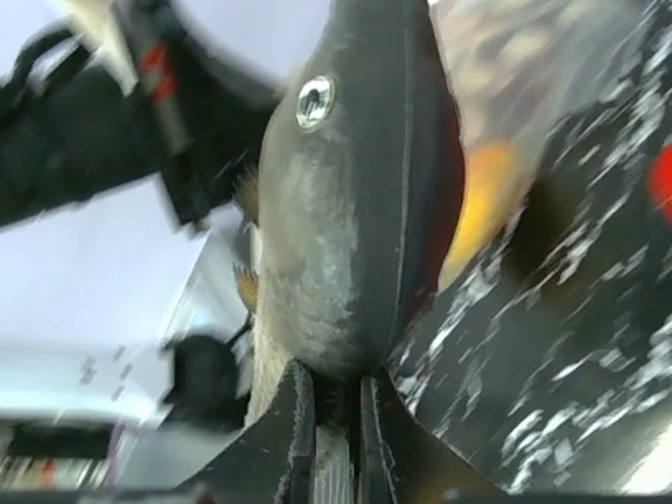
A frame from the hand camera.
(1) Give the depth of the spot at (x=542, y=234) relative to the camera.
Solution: approx. 47.7 cm
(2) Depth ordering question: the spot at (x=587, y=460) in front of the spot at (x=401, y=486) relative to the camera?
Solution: no
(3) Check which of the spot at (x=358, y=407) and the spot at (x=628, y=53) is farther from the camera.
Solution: the spot at (x=628, y=53)
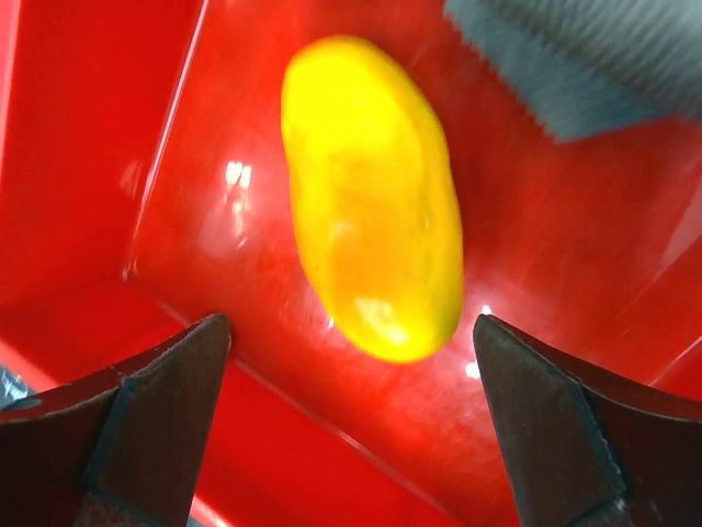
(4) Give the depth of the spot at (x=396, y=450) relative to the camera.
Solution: approx. 23.3 cm
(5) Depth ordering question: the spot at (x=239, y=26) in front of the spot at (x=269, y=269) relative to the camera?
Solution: yes
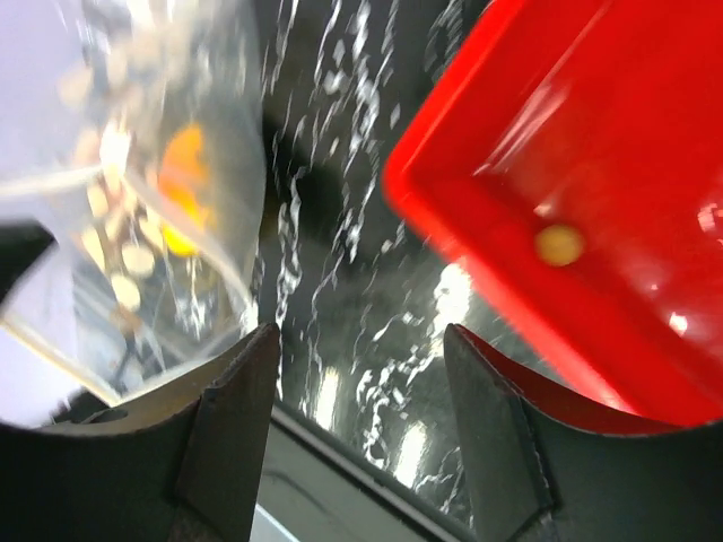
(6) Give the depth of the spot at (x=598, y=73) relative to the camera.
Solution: approx. 23.8 cm
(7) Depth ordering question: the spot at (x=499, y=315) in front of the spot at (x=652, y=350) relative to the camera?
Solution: no
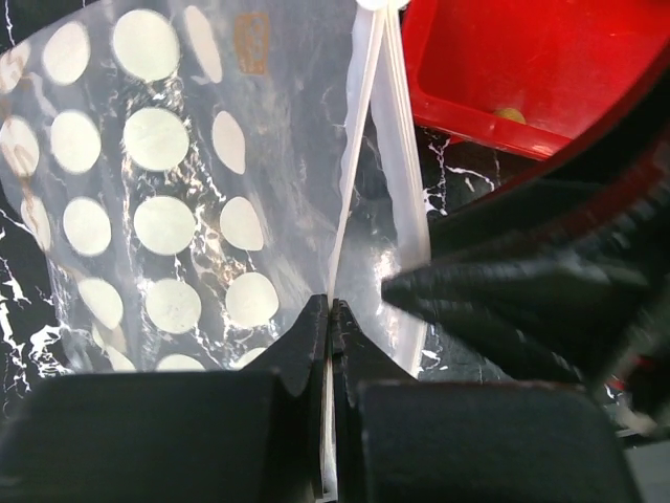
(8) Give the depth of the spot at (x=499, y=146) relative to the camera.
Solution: approx. 21.4 cm
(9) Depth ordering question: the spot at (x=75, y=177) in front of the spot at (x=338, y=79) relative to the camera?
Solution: no
